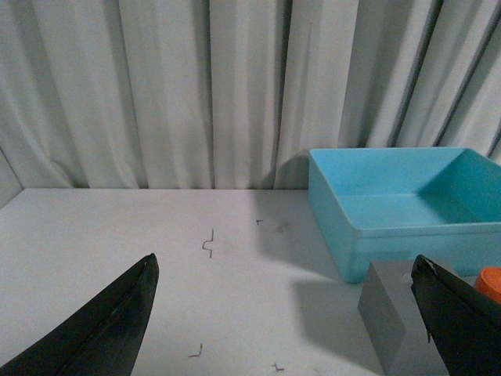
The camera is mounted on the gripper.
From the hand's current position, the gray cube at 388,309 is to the right.
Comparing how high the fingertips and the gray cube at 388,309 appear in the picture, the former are higher.
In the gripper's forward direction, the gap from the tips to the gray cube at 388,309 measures 13.3 centimeters.
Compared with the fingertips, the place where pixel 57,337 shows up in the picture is lower.
